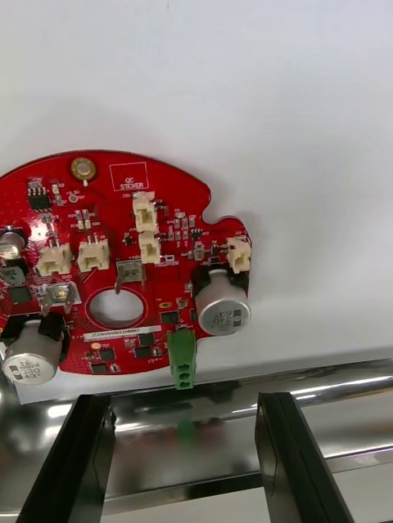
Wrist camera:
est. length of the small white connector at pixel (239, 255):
1 centimetre
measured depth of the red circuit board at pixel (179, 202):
9 centimetres
